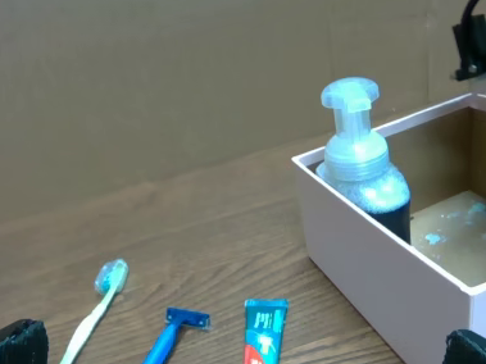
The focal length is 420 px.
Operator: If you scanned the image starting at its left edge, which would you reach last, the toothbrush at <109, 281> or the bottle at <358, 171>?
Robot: The bottle
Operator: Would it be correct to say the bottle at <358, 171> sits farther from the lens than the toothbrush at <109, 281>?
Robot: No
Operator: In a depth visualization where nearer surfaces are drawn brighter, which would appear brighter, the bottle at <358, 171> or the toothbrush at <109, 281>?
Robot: The bottle
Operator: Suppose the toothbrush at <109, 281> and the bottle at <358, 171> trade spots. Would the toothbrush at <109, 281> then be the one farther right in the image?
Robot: Yes
